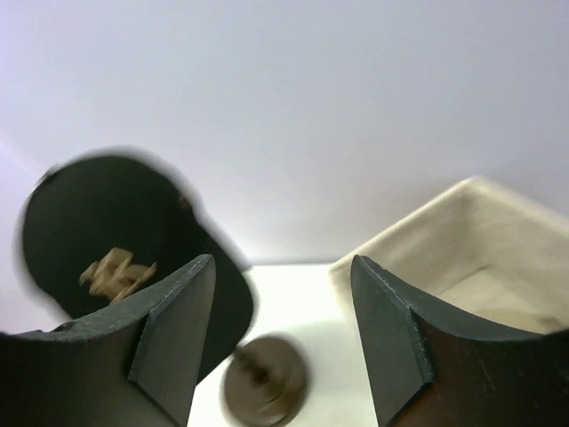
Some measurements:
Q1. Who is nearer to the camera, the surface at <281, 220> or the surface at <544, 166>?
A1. The surface at <544, 166> is the nearer one.

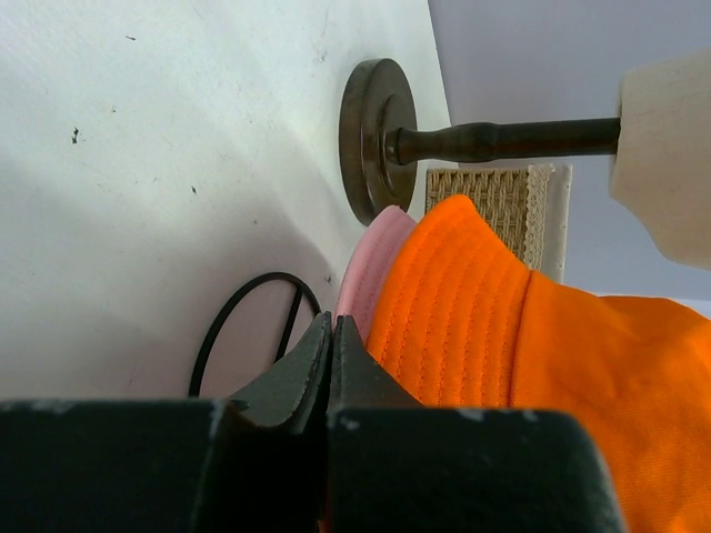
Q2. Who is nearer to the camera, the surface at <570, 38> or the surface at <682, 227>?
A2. The surface at <682, 227> is the nearer one.

